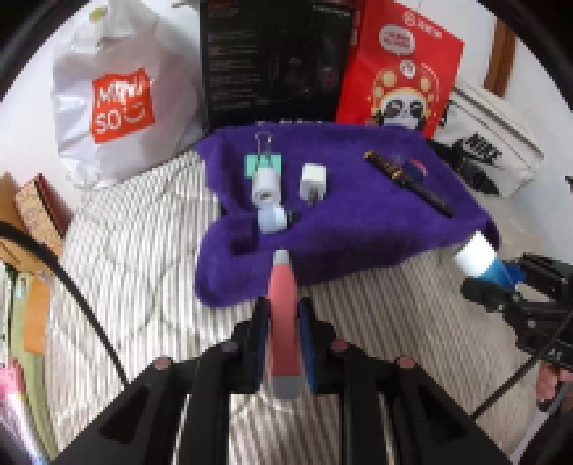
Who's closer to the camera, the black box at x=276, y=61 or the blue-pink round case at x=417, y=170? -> the black box
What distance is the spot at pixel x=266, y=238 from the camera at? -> 19.7 cm
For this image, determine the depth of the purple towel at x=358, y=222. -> 21.7 cm
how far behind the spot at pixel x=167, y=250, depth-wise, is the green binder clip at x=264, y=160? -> 4.5 cm
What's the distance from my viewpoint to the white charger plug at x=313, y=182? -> 21.0 cm
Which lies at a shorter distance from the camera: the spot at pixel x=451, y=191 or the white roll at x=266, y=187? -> the white roll at x=266, y=187
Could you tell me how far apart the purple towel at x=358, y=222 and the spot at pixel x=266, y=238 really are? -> 9.7 cm
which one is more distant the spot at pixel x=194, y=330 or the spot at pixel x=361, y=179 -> the spot at pixel x=361, y=179
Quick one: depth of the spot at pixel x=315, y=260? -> 15.9 cm
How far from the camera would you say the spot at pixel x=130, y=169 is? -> 23.8 cm
